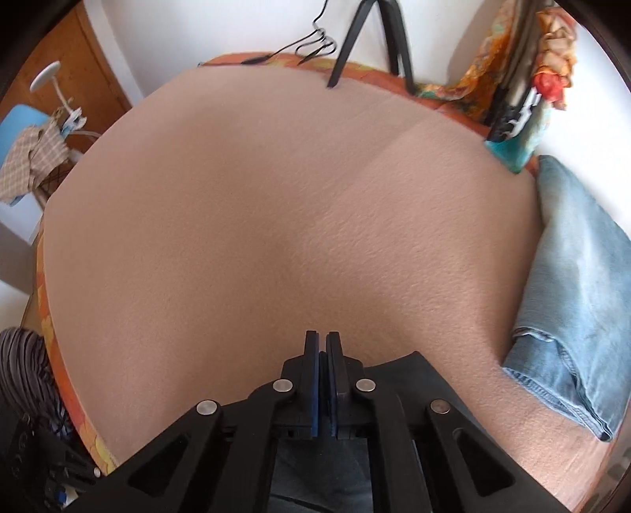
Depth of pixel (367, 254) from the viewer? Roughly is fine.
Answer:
16 centimeters
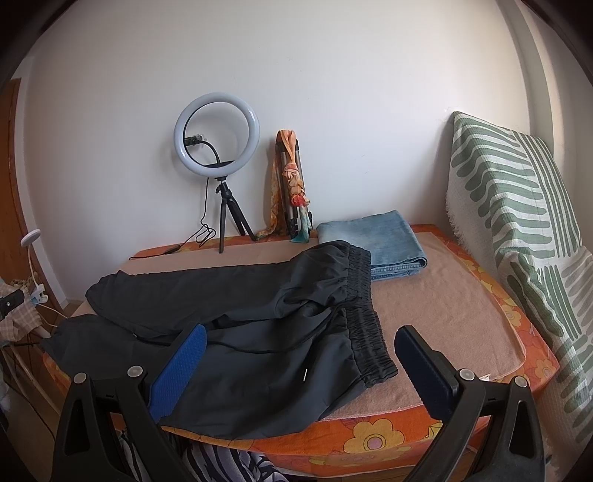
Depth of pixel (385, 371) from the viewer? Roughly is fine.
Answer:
24 centimeters
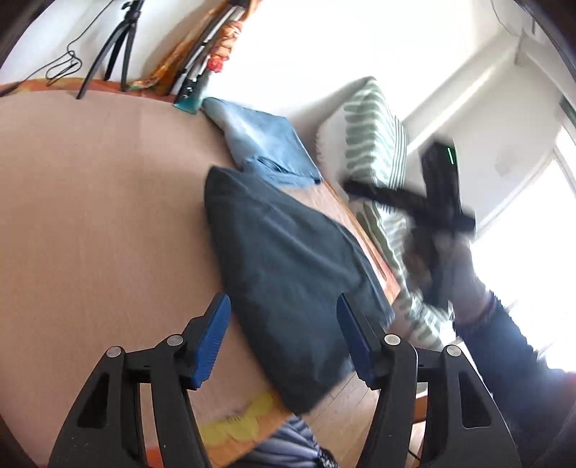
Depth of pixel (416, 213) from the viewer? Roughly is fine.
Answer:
19 centimeters
